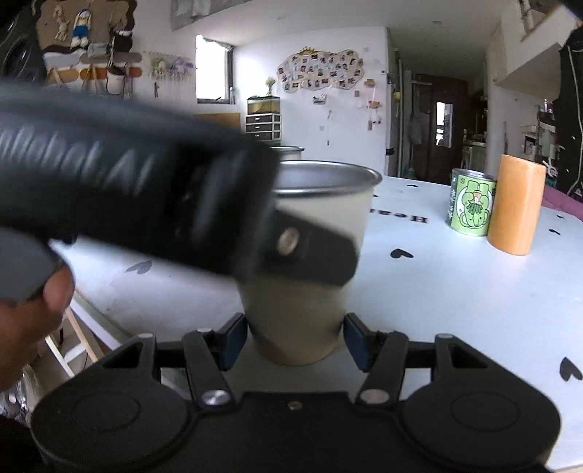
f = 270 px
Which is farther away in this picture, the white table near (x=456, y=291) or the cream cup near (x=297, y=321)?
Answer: white table
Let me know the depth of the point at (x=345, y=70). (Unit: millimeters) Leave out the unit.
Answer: 2161
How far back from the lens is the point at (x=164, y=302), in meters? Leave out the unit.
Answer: 0.198
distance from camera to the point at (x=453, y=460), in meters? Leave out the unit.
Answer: 0.032
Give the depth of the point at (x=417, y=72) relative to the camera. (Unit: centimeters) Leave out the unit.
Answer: 326.5
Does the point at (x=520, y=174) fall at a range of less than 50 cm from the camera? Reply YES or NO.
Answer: YES
